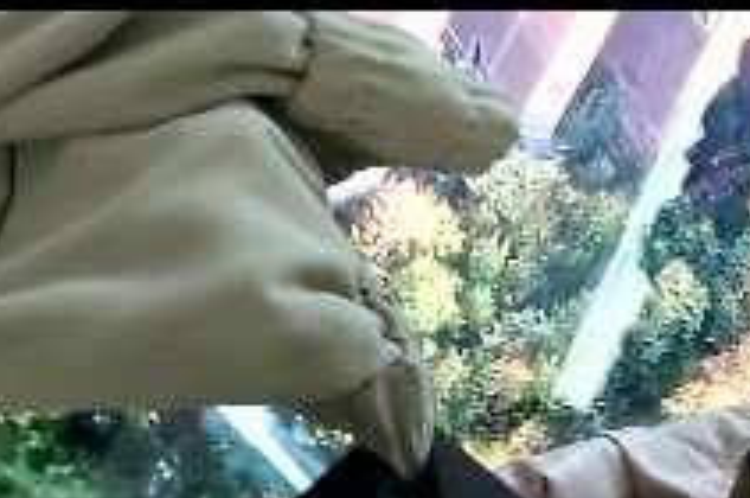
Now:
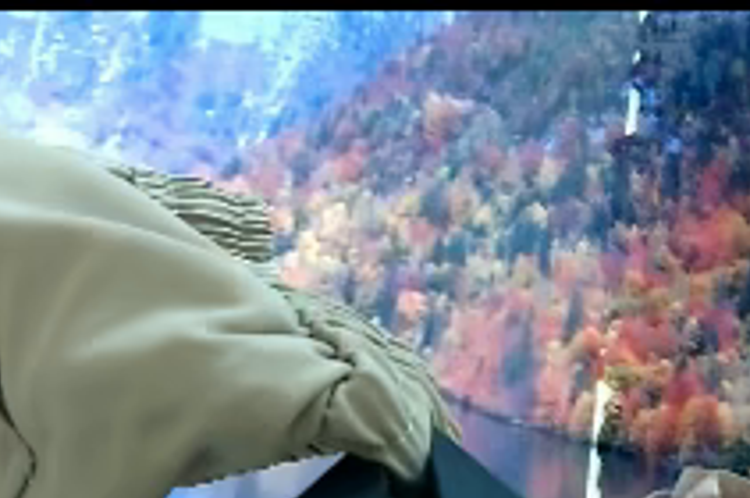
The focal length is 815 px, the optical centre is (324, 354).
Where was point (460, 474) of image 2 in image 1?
on the gripper
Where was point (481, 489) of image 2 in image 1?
on the gripper
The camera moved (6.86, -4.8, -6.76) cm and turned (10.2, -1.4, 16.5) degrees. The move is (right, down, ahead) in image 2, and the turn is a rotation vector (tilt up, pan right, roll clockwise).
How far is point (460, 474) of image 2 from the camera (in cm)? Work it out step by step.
In image 1: it moves with the camera, so can't triangulate
Depth by eye ≈ 13.9 cm
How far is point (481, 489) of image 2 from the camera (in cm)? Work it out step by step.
In image 1: it moves with the camera, so can't triangulate
Depth by eye ≈ 13.3 cm
